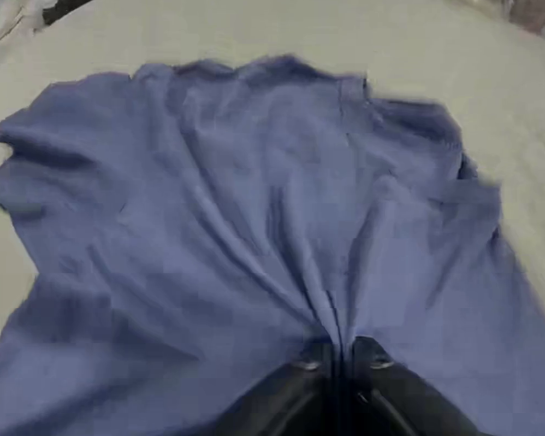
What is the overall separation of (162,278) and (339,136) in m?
0.132

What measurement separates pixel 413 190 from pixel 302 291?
9.0 centimetres

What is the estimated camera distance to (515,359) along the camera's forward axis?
0.113 metres

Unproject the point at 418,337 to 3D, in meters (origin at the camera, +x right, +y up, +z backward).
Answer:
(0.065, -0.057, -0.127)

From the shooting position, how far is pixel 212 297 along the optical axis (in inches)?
5.49

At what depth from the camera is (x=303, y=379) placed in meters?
0.085

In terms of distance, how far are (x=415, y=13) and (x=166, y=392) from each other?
55.7 cm

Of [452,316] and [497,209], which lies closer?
[452,316]

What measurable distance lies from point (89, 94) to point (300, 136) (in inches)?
6.81

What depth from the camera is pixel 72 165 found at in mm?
181

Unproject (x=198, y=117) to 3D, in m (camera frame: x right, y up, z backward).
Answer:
(-0.050, 0.064, -0.196)

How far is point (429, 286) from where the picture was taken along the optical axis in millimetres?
139

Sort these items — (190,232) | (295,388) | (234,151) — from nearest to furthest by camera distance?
(295,388) → (190,232) → (234,151)

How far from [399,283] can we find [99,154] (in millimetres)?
191

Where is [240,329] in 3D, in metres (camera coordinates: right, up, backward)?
(-0.015, -0.049, -0.132)

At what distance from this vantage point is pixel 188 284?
142mm

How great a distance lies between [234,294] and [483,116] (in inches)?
10.36

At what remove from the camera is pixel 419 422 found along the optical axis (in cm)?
5.9

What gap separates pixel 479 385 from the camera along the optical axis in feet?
0.365

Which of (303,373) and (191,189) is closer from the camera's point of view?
(303,373)

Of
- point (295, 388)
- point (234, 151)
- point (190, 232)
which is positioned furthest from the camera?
point (234, 151)

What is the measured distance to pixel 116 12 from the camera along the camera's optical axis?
1.176 ft
